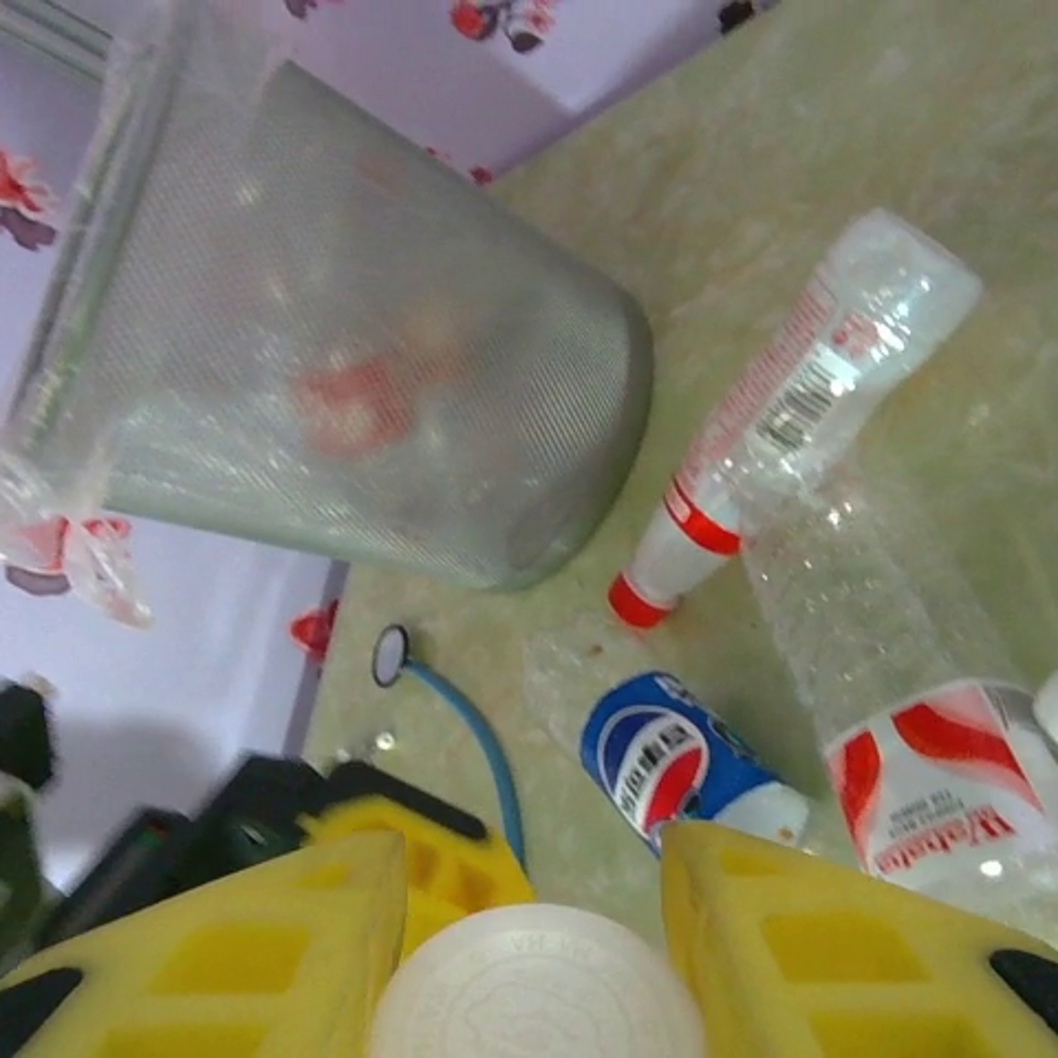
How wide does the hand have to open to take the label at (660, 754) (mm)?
52
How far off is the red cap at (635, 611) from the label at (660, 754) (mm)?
95
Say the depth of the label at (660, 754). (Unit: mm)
323
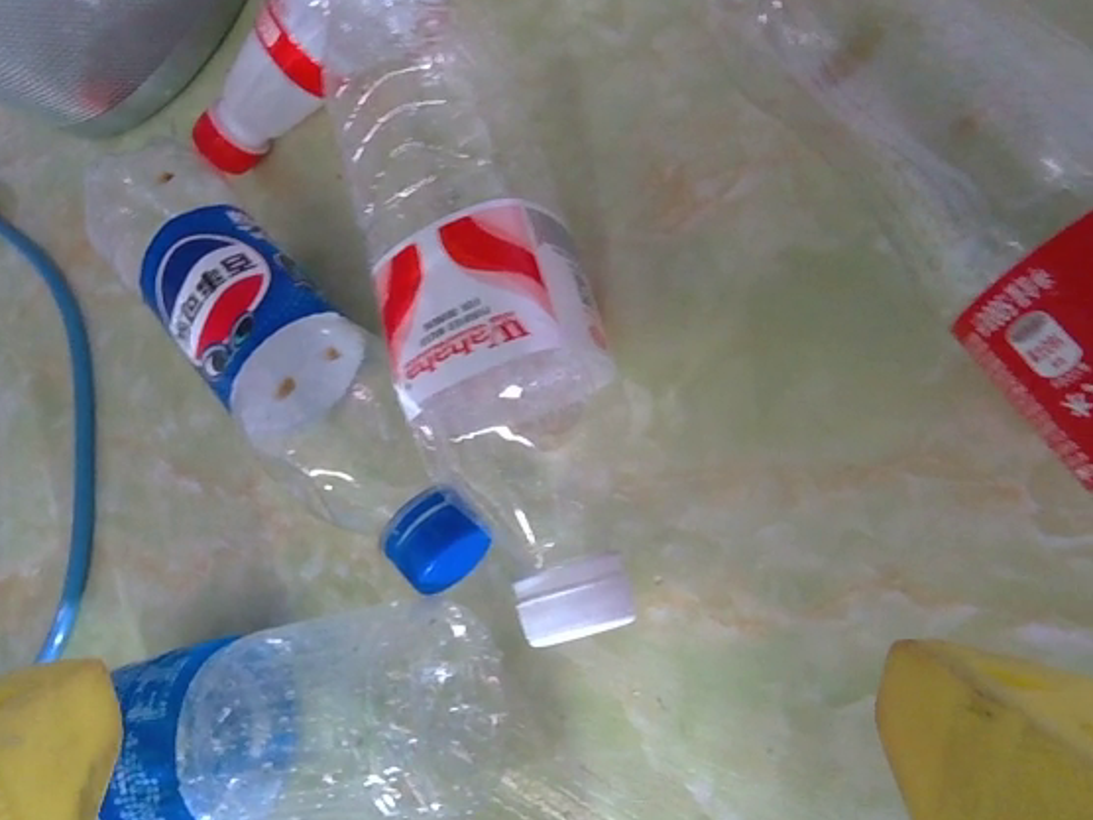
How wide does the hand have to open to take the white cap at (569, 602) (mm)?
19
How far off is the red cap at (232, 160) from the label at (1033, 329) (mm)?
308
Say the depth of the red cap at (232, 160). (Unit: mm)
344
